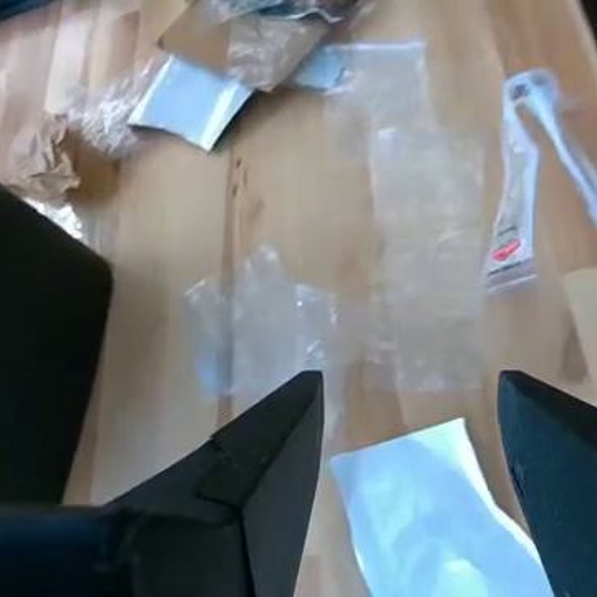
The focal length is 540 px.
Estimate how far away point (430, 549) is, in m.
0.233
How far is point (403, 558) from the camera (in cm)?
23.5
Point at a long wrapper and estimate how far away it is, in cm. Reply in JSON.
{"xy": [521, 218], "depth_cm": 27.8}
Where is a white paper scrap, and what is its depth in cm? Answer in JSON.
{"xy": [430, 499], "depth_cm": 24.0}
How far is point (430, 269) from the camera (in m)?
0.283
